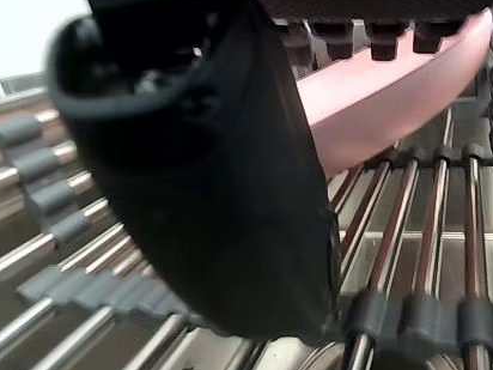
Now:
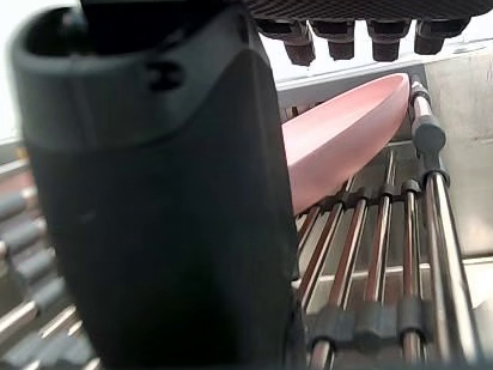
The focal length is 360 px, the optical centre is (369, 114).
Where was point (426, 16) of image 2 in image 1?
on the gripper
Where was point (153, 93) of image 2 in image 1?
on the gripper
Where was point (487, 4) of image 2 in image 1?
on the gripper
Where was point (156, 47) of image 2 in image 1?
on the gripper
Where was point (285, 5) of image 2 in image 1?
on the gripper
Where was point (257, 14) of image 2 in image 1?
on the gripper
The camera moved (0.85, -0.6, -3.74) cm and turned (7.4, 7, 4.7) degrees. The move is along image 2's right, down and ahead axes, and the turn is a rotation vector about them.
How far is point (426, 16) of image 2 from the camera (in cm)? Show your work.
In image 1: it moves with the camera, so can't triangulate
Depth ≈ 7.5 cm
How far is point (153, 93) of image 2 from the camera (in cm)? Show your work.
In image 1: it moves with the camera, so can't triangulate
Depth ≈ 4.1 cm
